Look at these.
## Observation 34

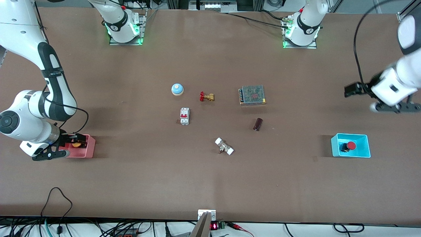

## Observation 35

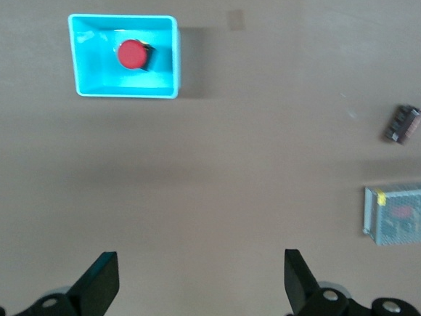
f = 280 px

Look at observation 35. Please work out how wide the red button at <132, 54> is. 4.2 centimeters.
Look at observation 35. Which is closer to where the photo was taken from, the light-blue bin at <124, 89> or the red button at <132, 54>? The red button.
